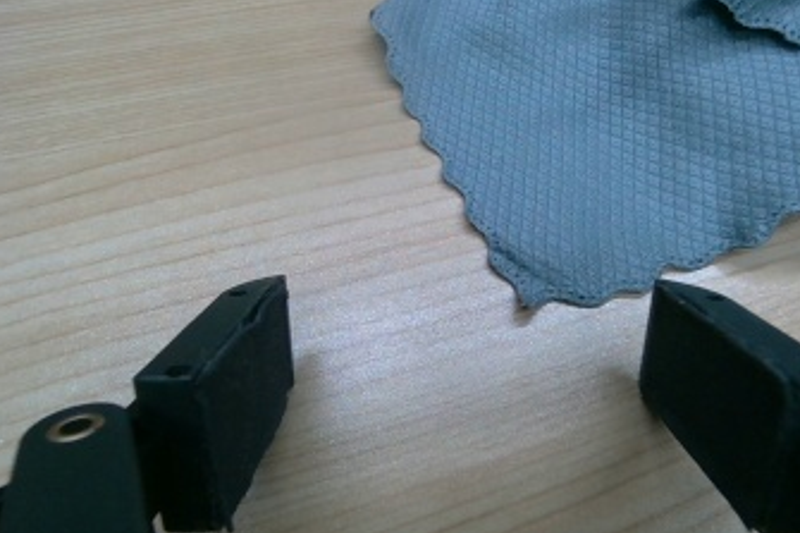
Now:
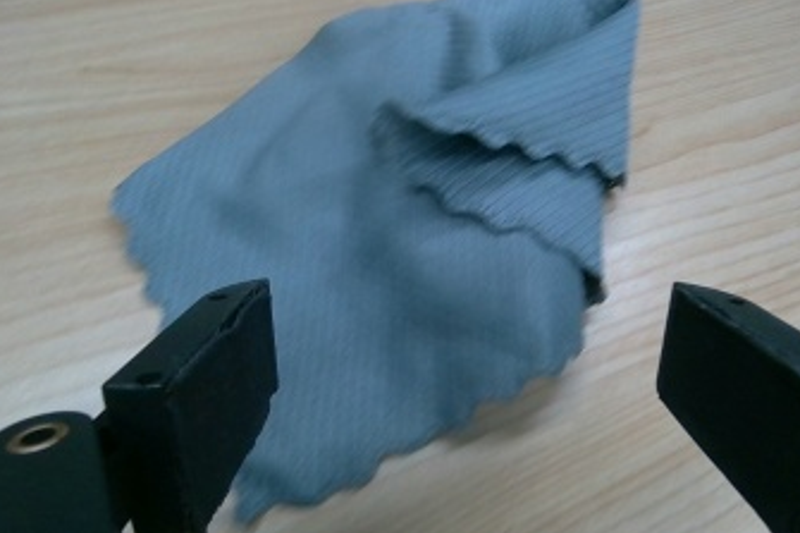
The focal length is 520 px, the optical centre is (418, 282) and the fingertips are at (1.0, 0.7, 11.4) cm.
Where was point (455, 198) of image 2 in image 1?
[748, 15]
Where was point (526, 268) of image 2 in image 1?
out of view
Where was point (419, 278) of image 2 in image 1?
[697, 101]
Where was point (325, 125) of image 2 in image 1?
out of view
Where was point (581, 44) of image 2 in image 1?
out of view
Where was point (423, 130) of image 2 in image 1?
out of view
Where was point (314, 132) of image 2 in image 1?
out of view
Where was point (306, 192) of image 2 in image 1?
[559, 24]
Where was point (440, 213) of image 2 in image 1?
[721, 36]
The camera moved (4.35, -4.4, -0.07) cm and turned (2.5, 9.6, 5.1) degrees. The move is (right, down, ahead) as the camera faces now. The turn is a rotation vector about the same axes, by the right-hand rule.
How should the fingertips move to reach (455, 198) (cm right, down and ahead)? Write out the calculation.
Same point in image 1: (748, 15)
Lens distortion: small
With the camera's turn undone = (748, 15) rotated by (-2.5, -9.6, -5.1) degrees = (611, 41)
Parallax in y = 41 - 198 = -157 px
Pixels from centre = 41 - 282 = -241 px
Depth = (focal length * move down - pixels from centre * move ahead) / parallax = (520 * (-4.4) - (-241) * (-0.07)) / (-157) = (-2288 - 16.87) / (-157) = -2304.87 / (-157) = 14.7 cm
Right of the camera = (x - centre x) * depth / focal length = (455 - 418) * 14.7 / 520 = 1.0 cm
Down from the camera = (y - centre y) * depth / focal length = (198 - 282) * 14.7 / 520 = -2.4 cm
From the fingertips = (right, down, depth) - fingertips = (1.0, -2.4, 14.7) - (1.0, 0.7, 11.4) = (0.0, -3.1, 3.3) cm
Between the fingers? no
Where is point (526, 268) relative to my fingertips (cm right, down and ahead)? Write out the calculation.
Same point in image 1: out of view, so can't triangulate
Estimated depth ~ 13.5 cm
Right of the camera = (x - centre x) * depth / focal length = (526 - 418) * 13.5 / 520 = 2.8 cm
Down from the camera = (y - centre y) * depth / focal length = (268 - 282) * 13.5 / 520 = -0.4 cm
From the fingertips = (right, down, depth) - fingertips = (2.8, -0.4, 13.5) - (1.0, 0.7, 11.4) = (1.8, -1.1, 2.1) cm
Between the fingers? no
